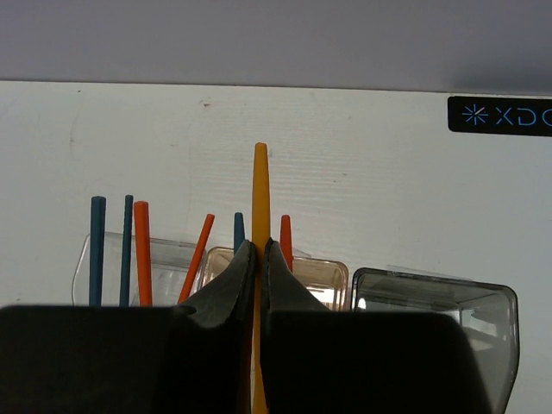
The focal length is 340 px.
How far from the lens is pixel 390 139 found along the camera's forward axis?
0.273 meters

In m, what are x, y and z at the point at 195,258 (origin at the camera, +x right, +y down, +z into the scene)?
(-0.045, 0.026, 0.187)

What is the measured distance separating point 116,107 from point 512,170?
1.139ft

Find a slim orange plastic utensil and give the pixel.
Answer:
(260, 185)

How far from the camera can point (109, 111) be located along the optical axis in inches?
12.71

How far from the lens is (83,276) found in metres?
0.271

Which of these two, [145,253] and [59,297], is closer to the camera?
[145,253]

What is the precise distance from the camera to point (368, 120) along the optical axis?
28.1 centimetres

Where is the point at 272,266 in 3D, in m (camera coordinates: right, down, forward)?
(-0.001, 0.018, 0.110)

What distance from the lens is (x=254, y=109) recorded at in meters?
0.301

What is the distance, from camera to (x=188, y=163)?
0.292m

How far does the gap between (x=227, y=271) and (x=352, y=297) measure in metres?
0.094

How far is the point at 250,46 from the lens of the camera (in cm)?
26.5

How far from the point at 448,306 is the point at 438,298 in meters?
0.016

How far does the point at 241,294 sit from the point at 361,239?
176mm

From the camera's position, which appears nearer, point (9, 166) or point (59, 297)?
point (59, 297)

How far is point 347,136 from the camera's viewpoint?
0.279m

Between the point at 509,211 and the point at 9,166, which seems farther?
the point at 9,166
